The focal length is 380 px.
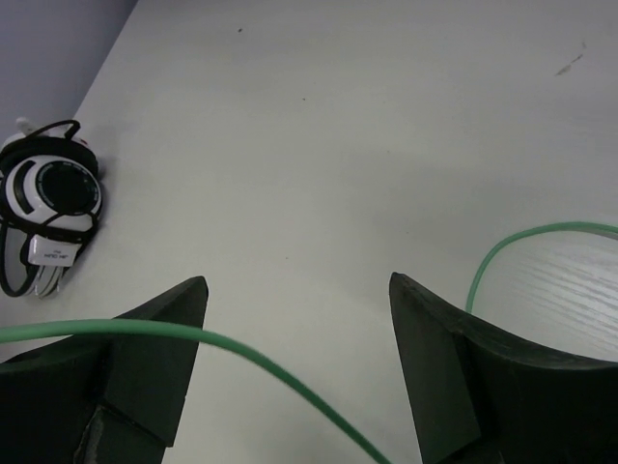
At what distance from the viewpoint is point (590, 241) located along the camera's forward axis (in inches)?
7.93

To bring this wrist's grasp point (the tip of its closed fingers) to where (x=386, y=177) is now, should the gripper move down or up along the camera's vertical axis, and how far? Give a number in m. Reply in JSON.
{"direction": "up", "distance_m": 0.061}

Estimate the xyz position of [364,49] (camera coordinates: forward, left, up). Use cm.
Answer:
(33.0, -4.7, 16.1)

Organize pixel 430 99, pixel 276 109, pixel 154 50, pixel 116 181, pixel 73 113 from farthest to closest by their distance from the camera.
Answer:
pixel 73 113 > pixel 154 50 > pixel 116 181 > pixel 276 109 > pixel 430 99

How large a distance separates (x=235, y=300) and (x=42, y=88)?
55.9cm

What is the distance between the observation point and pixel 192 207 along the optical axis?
0.380 meters

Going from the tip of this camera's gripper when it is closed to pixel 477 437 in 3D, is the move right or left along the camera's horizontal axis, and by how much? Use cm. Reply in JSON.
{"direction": "right", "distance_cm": 3.7}

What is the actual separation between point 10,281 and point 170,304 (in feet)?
1.614

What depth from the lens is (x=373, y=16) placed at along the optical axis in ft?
1.108

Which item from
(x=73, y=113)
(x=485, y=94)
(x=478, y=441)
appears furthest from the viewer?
(x=73, y=113)

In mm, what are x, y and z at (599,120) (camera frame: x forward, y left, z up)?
(218, -166, 66)

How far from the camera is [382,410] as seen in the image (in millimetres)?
228

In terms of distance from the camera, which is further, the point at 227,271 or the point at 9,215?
the point at 9,215

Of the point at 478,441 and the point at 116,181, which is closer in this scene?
the point at 478,441

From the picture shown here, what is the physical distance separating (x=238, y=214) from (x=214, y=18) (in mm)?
292

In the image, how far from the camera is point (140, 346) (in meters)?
0.092

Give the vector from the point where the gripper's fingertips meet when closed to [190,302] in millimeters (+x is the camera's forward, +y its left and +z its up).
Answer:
(-21, 35, -3)

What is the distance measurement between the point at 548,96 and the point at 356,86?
144 millimetres

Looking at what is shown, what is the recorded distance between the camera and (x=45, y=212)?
15.66 inches

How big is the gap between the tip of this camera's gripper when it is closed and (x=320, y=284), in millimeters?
131

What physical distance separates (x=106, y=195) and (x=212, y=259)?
0.222m

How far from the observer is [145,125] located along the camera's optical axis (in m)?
0.478

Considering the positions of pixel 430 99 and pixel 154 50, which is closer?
pixel 430 99

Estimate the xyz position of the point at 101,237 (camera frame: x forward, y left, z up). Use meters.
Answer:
(0.448, 0.247, -0.003)

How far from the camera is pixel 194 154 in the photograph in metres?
0.406

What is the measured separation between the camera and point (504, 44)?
264 mm

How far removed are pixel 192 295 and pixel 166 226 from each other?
0.932ft
